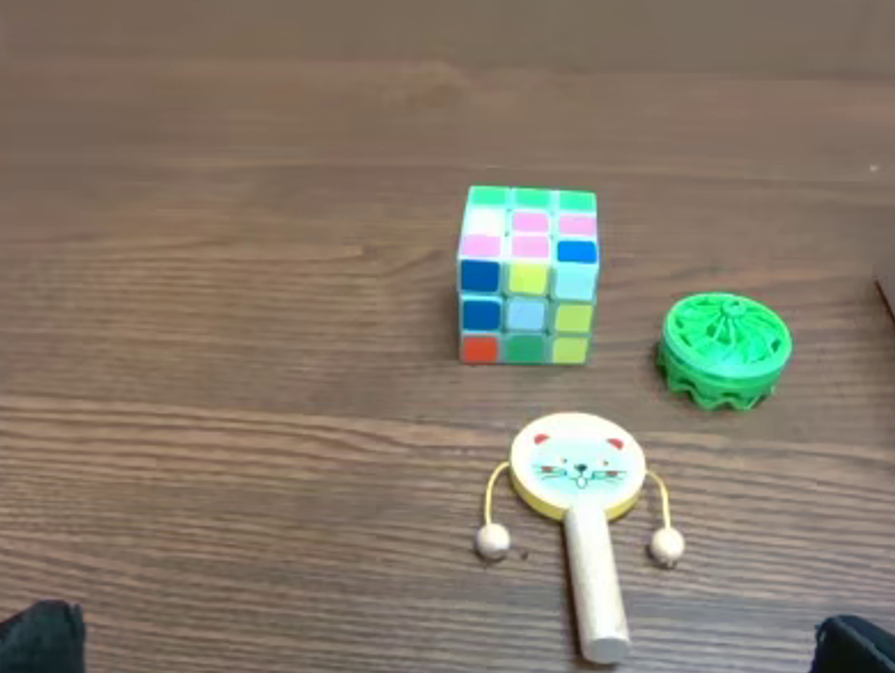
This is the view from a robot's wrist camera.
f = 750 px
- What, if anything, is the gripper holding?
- The gripper isn't holding anything.
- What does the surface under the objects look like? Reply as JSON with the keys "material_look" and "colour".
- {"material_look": "wood grain", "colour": "brown"}
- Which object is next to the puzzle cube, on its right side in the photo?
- The round green plastic object is to the right of the puzzle cube.
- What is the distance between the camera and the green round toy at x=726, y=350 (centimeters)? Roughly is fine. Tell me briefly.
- Estimated at 31 cm.
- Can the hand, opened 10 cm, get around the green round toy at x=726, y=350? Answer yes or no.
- yes
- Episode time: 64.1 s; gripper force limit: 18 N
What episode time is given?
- The episode time given is 64.1 s.
